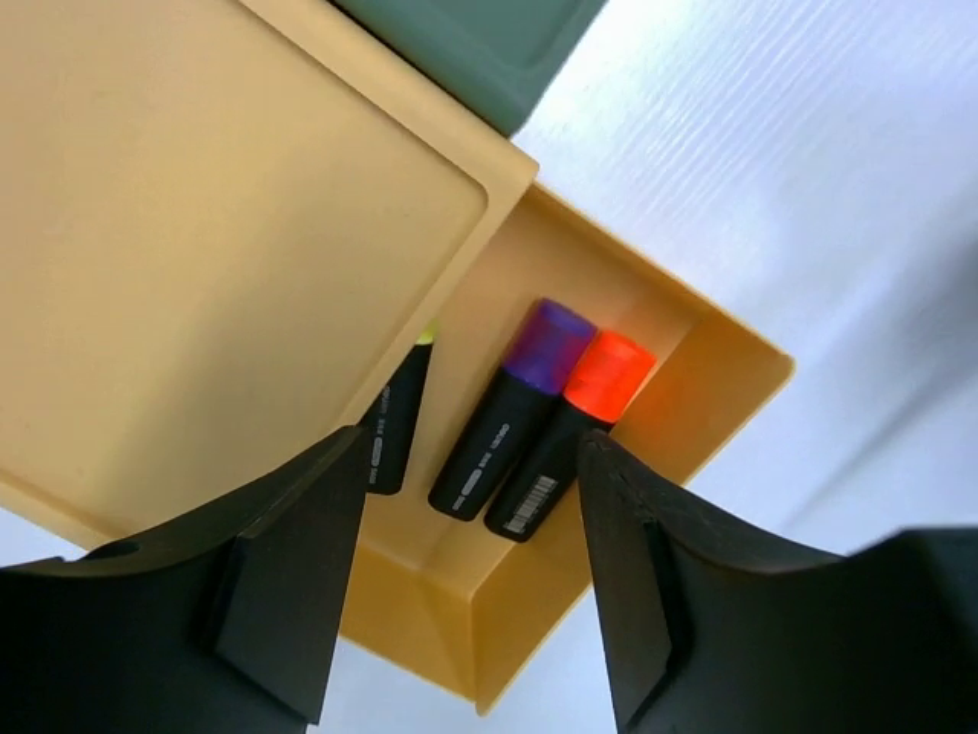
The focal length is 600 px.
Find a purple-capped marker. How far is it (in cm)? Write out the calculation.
Position in the image: (517, 401)
Edge pixels: (481, 397), (538, 429)
Apparent size = sqrt((538 - 481)^2 + (429 - 397)^2) = 65 px
True size: about 2.8 cm
Depth = focal length * true size / apparent size = 600 * 2.8 / 65 = 25.8 cm
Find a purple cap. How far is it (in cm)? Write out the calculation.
Position in the image: (555, 337)
Edge pixels: (527, 382), (569, 311)
Apparent size = sqrt((569 - 527)^2 + (382 - 311)^2) = 82 px
True size: about 3.2 cm
Depth = focal length * true size / apparent size = 600 * 3.2 / 82 = 23.4 cm
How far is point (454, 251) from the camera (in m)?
0.169
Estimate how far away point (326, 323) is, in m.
0.175
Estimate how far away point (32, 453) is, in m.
0.186
